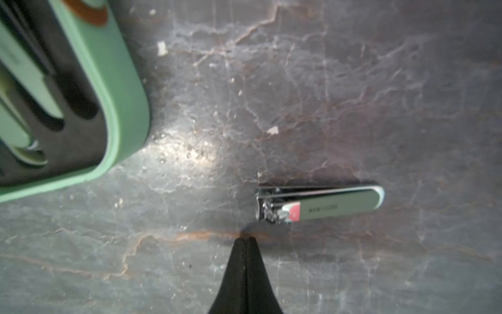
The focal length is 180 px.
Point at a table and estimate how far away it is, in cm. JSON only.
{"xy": [353, 81], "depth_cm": 6.8}
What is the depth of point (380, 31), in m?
0.062
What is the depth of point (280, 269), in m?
0.105
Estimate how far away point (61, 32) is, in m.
0.064
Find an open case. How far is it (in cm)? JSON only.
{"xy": [123, 108], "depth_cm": 6.6}
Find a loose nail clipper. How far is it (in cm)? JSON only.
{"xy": [320, 204], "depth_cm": 7.7}
